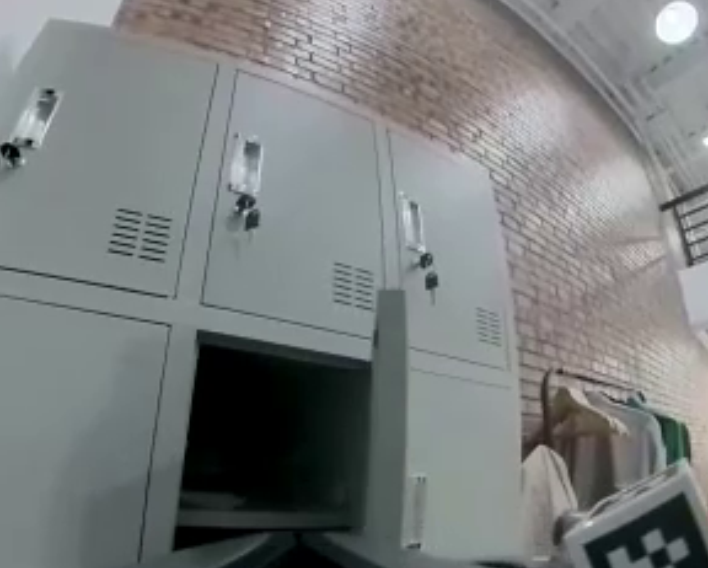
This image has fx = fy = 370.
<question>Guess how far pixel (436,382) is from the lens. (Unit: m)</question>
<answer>0.544 m</answer>
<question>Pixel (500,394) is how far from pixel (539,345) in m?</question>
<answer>1.087 m</answer>
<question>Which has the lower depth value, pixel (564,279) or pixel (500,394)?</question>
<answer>Pixel (500,394)</answer>
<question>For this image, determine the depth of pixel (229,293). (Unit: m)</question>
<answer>0.409 m</answer>
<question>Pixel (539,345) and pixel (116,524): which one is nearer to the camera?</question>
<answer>Pixel (116,524)</answer>
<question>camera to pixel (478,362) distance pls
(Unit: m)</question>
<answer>0.616 m</answer>
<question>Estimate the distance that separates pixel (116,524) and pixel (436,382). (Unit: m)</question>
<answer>0.454 m</answer>
